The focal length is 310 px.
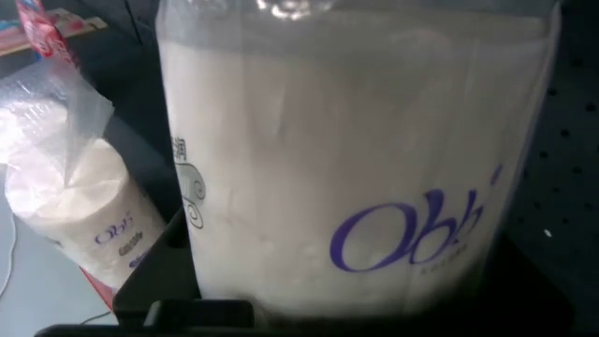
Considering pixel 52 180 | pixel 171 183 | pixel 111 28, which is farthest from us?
pixel 111 28

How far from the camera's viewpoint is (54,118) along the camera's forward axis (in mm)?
251

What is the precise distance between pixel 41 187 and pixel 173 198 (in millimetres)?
197

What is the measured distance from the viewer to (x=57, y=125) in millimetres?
246

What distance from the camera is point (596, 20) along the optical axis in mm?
196

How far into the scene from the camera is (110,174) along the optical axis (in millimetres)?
225

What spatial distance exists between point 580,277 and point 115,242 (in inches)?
15.94

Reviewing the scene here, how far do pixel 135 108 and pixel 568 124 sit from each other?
1.860ft

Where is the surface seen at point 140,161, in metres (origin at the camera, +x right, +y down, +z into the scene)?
(-0.222, -0.015, 0.448)

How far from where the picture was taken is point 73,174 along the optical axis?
216 millimetres

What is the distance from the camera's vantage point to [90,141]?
8.88 inches

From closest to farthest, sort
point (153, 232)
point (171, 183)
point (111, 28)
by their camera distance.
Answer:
point (153, 232)
point (171, 183)
point (111, 28)

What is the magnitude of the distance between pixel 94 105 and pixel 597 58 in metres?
0.385

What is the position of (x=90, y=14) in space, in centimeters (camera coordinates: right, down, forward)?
(-48.7, -37.6, 73.7)

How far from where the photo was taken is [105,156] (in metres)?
0.230

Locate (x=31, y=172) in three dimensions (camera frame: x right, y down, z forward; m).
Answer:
(-0.182, 0.000, 0.215)

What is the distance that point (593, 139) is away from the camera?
0.227m

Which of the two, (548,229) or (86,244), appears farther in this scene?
(548,229)

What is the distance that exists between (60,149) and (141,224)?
0.080 m

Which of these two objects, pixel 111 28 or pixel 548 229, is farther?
pixel 111 28

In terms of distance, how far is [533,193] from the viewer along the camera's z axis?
10.85 inches

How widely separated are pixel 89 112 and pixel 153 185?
0.169 meters
